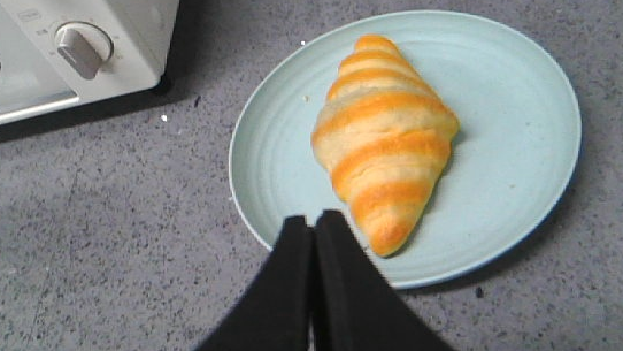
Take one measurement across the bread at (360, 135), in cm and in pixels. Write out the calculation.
True size ≈ 7.7 cm
Endpoints: (318, 115), (440, 174)
Apparent size = sqrt((440 - 318)^2 + (174 - 115)^2) = 136 px
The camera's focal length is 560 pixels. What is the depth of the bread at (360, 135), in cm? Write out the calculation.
Depth = focal length * true size / apparent size = 560 * 7.7 / 136 = 31.7 cm
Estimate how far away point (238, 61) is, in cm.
45.6
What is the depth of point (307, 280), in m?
0.09
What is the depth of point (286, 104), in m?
0.39
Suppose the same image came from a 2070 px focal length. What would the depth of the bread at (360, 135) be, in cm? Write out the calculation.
Depth = focal length * true size / apparent size = 2070 * 7.7 / 136 = 117.2 cm
